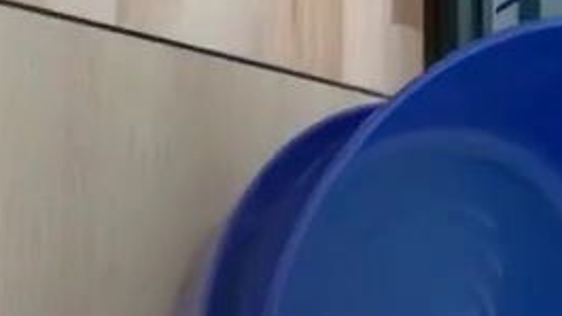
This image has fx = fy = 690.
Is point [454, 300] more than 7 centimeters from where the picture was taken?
yep
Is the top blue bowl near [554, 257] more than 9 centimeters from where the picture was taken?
yep
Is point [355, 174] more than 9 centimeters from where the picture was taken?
yep
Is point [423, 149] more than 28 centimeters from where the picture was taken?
nope
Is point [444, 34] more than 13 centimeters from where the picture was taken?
yep
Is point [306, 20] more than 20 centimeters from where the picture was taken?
yep
